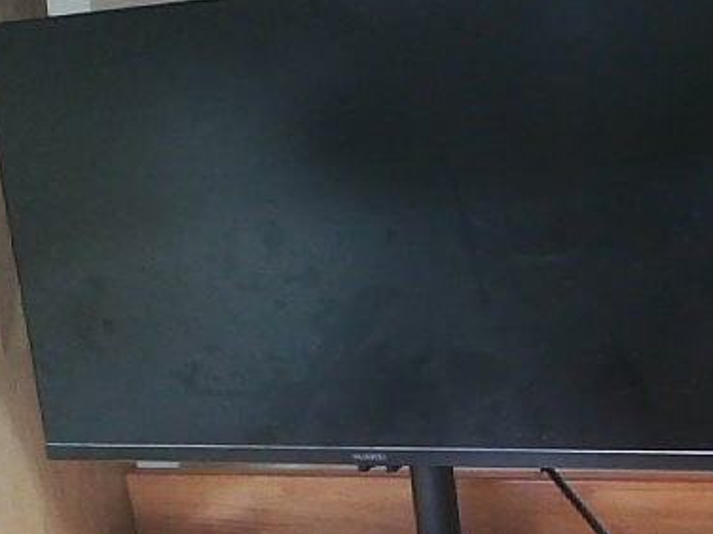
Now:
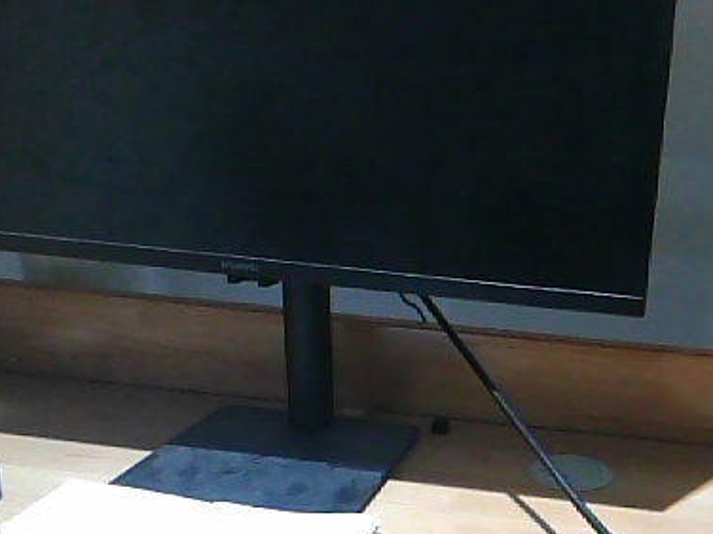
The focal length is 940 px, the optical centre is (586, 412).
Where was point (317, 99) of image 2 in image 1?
[427, 300]
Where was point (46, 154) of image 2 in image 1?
[193, 373]
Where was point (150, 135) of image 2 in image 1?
[282, 347]
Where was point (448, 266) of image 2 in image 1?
[560, 439]
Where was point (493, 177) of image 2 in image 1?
[595, 352]
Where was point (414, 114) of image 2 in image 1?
[516, 303]
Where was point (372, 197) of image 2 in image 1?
[484, 383]
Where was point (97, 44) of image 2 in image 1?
[230, 273]
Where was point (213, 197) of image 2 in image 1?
[340, 397]
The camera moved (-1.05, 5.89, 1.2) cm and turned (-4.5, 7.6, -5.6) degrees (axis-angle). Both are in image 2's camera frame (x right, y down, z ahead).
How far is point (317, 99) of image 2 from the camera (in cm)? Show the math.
Same point in image 1: (427, 300)
Lens distortion: small
Corrected for the turn = (427, 300) rotated by (4.5, -7.6, 5.6) degrees = (308, 197)
Parallax in y = 197 - 99 = 98 px
Pixels from centre = 197 - 412 = -215 px
Depth = (focal length · move down - pixels from centre · move ahead) / parallax = (940 · 5.89 - (-215) · 1.2) / 98 = (5536.6 - (-258)) / 98 = 5794.6 / 98 = 59.1 cm
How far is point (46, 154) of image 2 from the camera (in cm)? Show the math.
Same point in image 1: (193, 373)
Lens distortion: small
Corrected for the turn = (193, 373) rotated by (4.5, -7.6, 5.6) degrees = (43, 246)
Parallax in y = 246 - 154 = 92 px
Pixels from centre = 246 - 412 = -166 px
Depth = (focal length · move down - pixels from centre · move ahead) / parallax = (940 · 5.89 - (-166) · 1.2) / 92 = (5536.6 - (-199.2)) / 92 = 5735.8 / 92 = 62.3 cm
